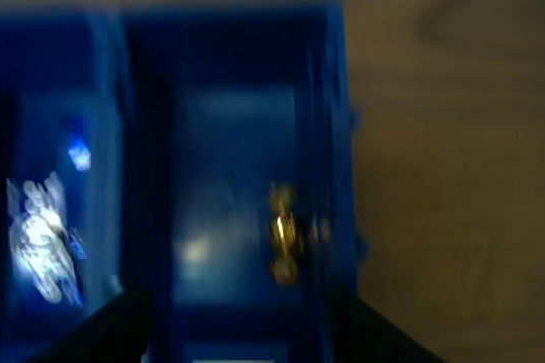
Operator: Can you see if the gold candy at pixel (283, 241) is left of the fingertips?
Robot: nope
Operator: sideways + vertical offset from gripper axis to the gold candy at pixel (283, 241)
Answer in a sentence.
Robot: The alignment correction needed for the gold candy at pixel (283, 241) in the tool frame is 0.8 inches to the right and 1.8 inches down.
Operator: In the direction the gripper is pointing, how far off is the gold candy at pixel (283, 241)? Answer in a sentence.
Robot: Only counting the approach direction, the gold candy at pixel (283, 241) is forward of the fingertip plane by 3.1 inches.
